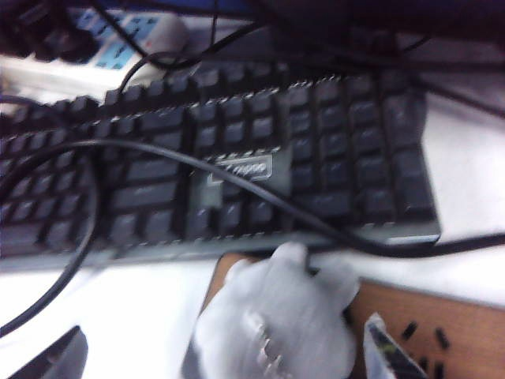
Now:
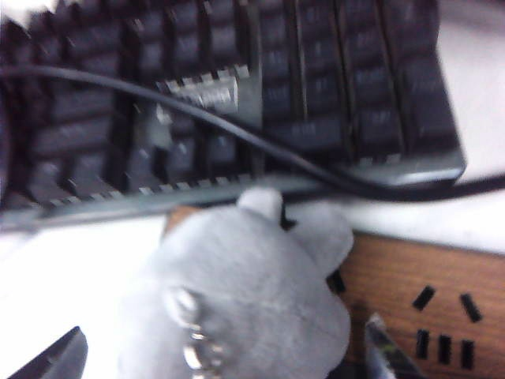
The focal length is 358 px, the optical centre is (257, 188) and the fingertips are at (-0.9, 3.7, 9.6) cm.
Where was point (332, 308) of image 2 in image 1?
[345, 333]
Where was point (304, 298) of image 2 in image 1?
[328, 322]
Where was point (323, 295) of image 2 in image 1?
[338, 323]
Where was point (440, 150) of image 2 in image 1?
[423, 220]
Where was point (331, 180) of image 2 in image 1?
[343, 239]
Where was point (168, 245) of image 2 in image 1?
[239, 284]
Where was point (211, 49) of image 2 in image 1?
[253, 132]
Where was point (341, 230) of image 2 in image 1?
[351, 278]
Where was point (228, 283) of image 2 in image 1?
[282, 310]
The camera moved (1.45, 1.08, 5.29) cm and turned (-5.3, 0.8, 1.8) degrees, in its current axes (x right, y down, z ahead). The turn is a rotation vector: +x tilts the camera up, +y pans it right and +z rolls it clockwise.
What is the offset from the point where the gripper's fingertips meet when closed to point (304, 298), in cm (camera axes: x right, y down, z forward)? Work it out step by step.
In image 1: (328, 322)
Lens distortion: small
With the camera's turn undone = (328, 322) rotated by (5.3, -0.8, -1.8) degrees = (324, 283)
Parallax in x = 324 − 304 = 20 px
Pixels from centre = 324 − 257 = 67 px
Depth = (focal length × move right − pixels from centre × move ahead) ÷ parallax = (358 × 1.45 − 67 × 5.29) ÷ 20 = (519.1 − 354.43) ÷ 20 = 164.67 ÷ 20 = 8.2 cm
Right of the camera = (x − centre x) × depth ÷ focal length = (304 − 257) × 8.2 ÷ 358 = 1.1 cm
Down from the camera = (y − centre y) × depth ÷ focal length = (298 − 188) × 8.2 ÷ 358 = 2.5 cm
Offset = (right, down, depth) − fingertips = (1.1, 2.5, 8.2) − (-0.9, 3.7, 9.6) = (2.0, -1.2, -1.4) cm
If I closed now, would that point be between the fingertips? maybe
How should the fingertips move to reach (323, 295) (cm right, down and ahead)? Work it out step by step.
In image 1: (338, 323)
Lens distortion: small
With the camera's turn undone = (338, 323) rotated by (5.3, -0.8, -1.8) degrees = (334, 284)
Parallax in x = 334 − 323 = 11 px
Pixels from centre = 334 − 257 = 77 px
Depth = (focal length × move right − pixels from centre × move ahead) ÷ parallax = (358 × 1.45 − 77 × 5.29) ÷ 11 = (519.1 − 407.33) ÷ 11 = 111.77 ÷ 11 = 10.2 cm
Right of the camera = (x − centre x) × depth ÷ focal length = (323 − 257) × 10.2 ÷ 358 = 1.9 cm
Down from the camera = (y − centre y) × depth ÷ focal length = (295 − 188) × 10.2 ÷ 358 = 3.0 cm
Offset = (right, down, depth) − fingertips = (1.9, 3.0, 10.2) − (-0.9, 3.7, 9.6) = (2.8, -0.7, 0.6) cm
If I closed now, would that point be between the fingertips? maybe
